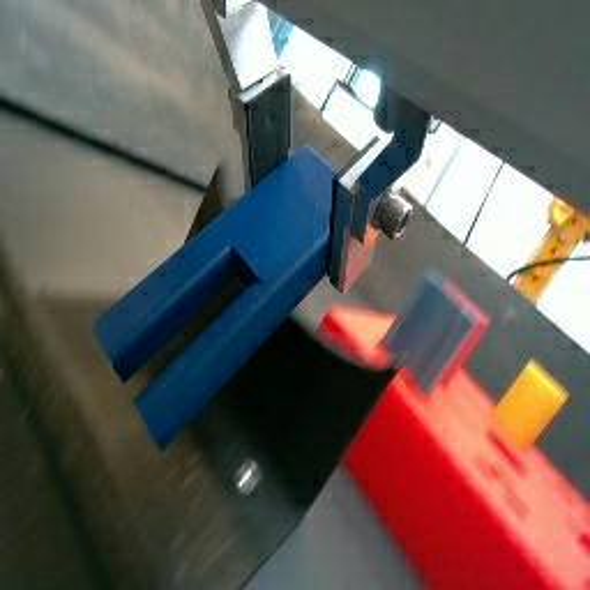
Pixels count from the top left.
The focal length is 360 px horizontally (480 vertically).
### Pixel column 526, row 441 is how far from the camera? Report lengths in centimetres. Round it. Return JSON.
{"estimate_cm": 31}

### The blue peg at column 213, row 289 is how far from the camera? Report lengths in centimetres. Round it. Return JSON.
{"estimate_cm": 13}

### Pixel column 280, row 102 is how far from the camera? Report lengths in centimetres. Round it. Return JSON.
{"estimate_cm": 13}

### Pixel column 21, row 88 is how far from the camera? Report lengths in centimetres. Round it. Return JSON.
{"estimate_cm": 26}

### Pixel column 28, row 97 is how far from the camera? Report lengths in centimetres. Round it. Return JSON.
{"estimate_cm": 27}

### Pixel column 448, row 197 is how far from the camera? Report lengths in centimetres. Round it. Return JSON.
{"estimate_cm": 170}

